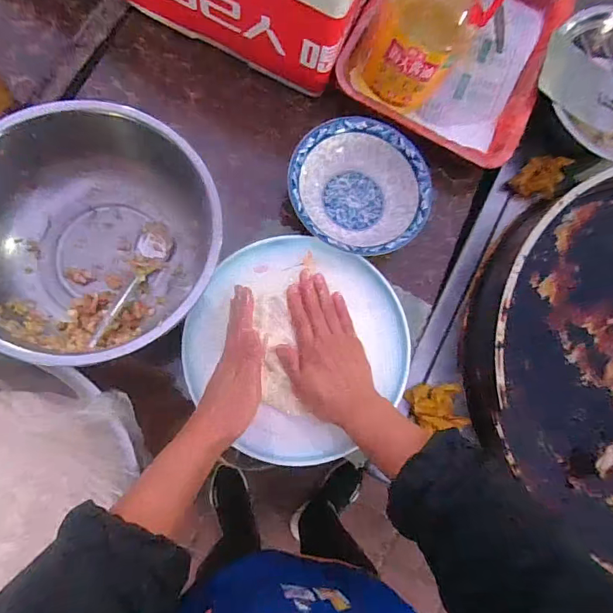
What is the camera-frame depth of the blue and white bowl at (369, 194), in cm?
53.3
